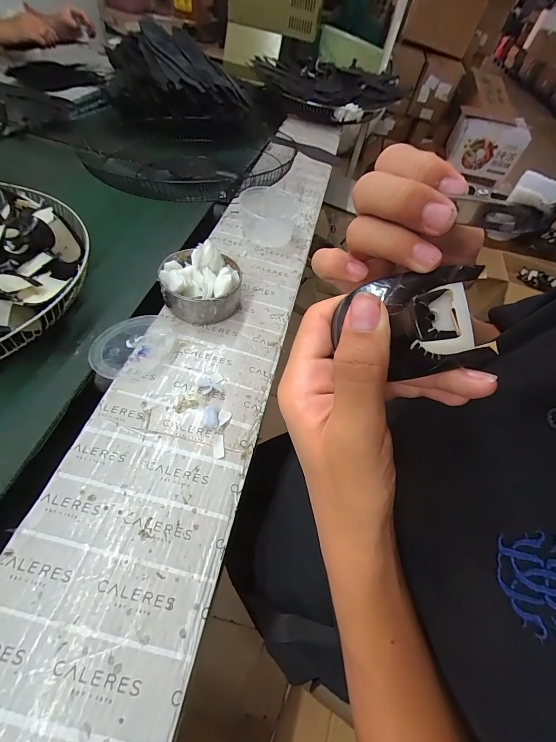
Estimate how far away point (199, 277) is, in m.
0.43
